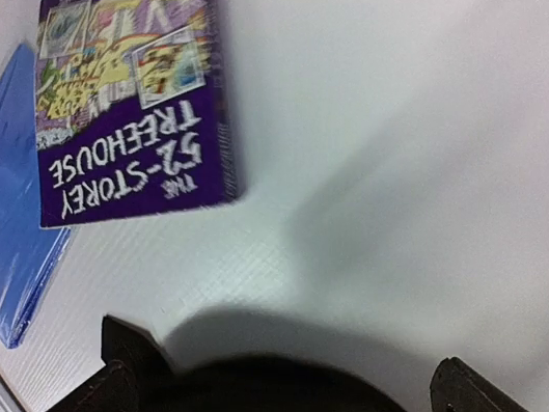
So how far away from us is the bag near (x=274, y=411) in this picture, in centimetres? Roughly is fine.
Roughly 17 centimeters
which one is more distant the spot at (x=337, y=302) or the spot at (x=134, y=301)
The spot at (x=134, y=301)
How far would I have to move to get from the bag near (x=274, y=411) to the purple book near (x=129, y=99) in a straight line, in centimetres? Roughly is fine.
Roughly 19 centimeters
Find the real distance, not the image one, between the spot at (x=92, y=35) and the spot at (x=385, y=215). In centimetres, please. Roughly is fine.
Roughly 21 centimeters
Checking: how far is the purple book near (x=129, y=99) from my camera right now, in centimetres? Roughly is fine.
Roughly 19 centimeters
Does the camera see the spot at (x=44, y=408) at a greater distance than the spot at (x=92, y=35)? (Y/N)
Y
